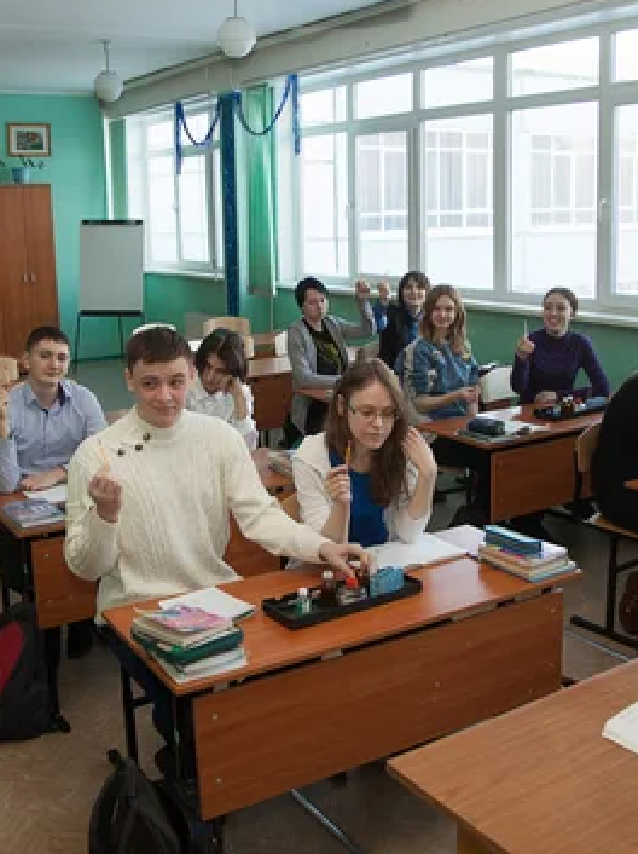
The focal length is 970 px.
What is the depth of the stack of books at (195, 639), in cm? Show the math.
Opposite edges: (132, 637), (243, 637)
True size ~ 25.6 cm
Size in the image = 243 - 132 = 111 px
Depth = focal length * true size / size in the image = 970 * 25.6 / 111 = 223.7 cm
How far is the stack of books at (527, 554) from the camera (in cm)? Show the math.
Opposite edges: (482, 539), (576, 571)
True size ~ 28.2 cm
Size in the image = sqrt((576 - 482)**2 + (571 - 539)**2) = 99 px
Depth = focal length * true size / size in the image = 970 * 28.2 / 99 = 276.3 cm
